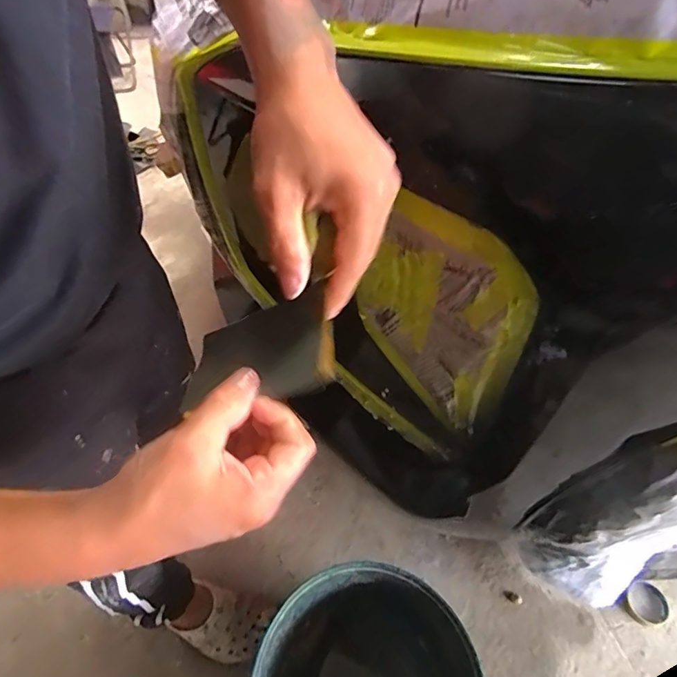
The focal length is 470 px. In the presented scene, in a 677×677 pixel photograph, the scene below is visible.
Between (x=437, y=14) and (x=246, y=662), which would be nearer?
(x=437, y=14)

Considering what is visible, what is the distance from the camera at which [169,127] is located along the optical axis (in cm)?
54.2

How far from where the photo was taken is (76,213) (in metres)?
0.291

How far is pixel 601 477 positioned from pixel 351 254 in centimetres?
36.1

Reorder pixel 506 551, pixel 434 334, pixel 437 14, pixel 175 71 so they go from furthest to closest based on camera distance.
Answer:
pixel 506 551 > pixel 175 71 > pixel 434 334 > pixel 437 14

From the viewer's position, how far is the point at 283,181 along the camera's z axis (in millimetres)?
256

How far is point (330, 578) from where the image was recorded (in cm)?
72.8

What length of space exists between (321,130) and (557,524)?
1.602 ft

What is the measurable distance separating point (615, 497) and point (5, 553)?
479 mm

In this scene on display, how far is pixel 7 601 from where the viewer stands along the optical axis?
0.958 metres

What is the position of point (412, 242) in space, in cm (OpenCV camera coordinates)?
(5.8, -7.5, 36.9)

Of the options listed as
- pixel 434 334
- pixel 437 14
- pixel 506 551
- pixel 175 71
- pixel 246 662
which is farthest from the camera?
pixel 506 551

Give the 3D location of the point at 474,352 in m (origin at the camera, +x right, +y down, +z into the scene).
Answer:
(0.111, 0.011, 0.385)

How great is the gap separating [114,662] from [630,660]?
38.64 inches

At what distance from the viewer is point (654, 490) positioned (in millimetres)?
419

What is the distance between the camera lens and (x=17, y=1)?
18.5cm

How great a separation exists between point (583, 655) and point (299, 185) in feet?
3.532

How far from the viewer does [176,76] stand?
48.5 centimetres

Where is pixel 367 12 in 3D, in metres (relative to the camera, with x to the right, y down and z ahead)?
(0.023, -0.252, 0.364)

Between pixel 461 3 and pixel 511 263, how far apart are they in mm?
183

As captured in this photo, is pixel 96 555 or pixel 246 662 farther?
pixel 246 662

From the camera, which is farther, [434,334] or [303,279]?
[434,334]

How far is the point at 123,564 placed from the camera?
254mm
